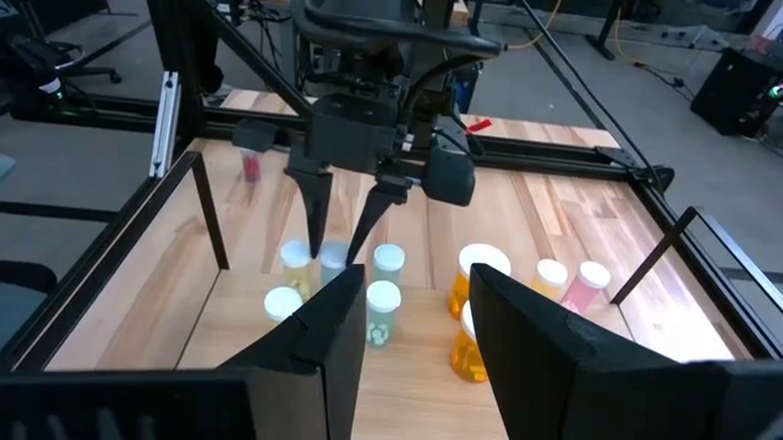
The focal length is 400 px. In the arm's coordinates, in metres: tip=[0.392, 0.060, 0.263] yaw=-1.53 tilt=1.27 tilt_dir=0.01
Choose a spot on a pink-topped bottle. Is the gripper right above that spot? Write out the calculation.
Pink-topped bottle: at (593, 276)
Spot straight below the gripper: below the picture
Gap right in the picture ~ 0.186 m
Gap up in the picture ~ 0.168 m
Picture right, in the arm's axes = (cos(yaw), sin(yaw)) = (cos(-1.53), sin(-1.53)) = (0.041, -0.999)
Picture up, in the arm's axes = (-sin(yaw), cos(yaw)) = (0.999, 0.041)
Move = gap right * picture right + gap up * picture up = 0.186 * (0.041, -0.999) + 0.168 * (0.999, 0.041) = (0.175, -0.179) m
New position = tip + move = (0.392, 0.060) + (0.175, -0.179) = (0.567, -0.119) m
Length of the move = sqrt(0.175**2 + (-0.179)**2) = 0.250 m
Lined up (within 0.02 m)? 0.250 >= 0.02, so no
